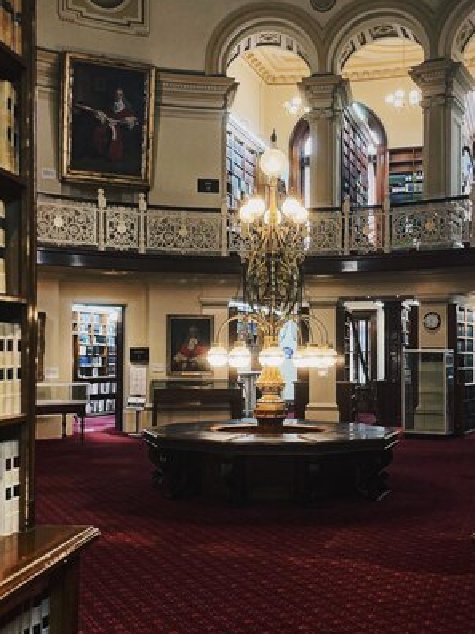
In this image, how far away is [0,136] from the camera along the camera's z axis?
8.50 ft

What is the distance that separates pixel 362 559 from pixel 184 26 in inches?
477

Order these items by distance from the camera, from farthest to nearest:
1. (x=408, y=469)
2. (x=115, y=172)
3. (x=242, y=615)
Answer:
(x=115, y=172)
(x=408, y=469)
(x=242, y=615)

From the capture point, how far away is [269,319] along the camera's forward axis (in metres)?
7.67

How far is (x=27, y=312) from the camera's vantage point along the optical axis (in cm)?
271

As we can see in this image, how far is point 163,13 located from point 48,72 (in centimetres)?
258

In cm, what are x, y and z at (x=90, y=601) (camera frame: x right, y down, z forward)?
(-84, 163, 457)

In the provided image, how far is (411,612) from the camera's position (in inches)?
171

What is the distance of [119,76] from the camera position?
14.4 meters

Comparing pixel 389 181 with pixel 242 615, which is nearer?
pixel 242 615

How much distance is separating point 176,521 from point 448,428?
7922mm

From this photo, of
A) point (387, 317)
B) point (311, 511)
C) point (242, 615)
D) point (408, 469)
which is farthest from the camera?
point (387, 317)

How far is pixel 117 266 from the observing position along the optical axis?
13505 mm

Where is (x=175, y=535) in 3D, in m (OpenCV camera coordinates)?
(-0.48, 1.69, 6.15)

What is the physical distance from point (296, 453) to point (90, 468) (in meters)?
3.83

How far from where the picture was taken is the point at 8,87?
265 centimetres

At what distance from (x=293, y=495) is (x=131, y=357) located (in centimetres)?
767

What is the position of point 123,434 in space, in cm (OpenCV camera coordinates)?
(-203, 210, 1426)

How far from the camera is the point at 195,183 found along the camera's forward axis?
15.1m

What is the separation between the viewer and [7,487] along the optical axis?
8.47 ft

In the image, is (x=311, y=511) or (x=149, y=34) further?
(x=149, y=34)

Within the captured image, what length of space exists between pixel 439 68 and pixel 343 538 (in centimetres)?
1039

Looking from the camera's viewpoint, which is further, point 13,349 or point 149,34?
point 149,34
